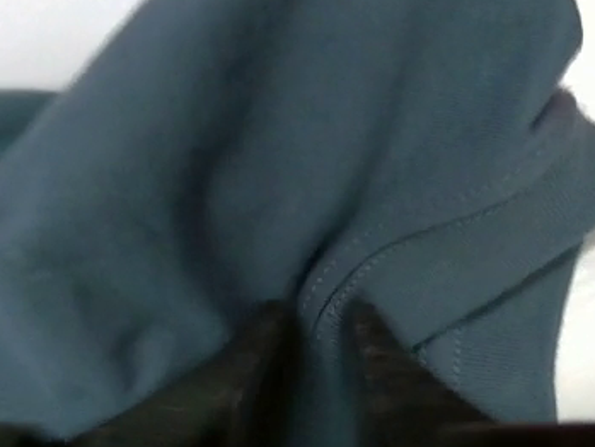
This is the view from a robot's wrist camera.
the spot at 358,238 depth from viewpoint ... 13.8 centimetres
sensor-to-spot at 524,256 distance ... 13.8 centimetres
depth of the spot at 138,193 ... 12.3 centimetres
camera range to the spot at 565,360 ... 14.5 centimetres
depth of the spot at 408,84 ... 12.9 centimetres
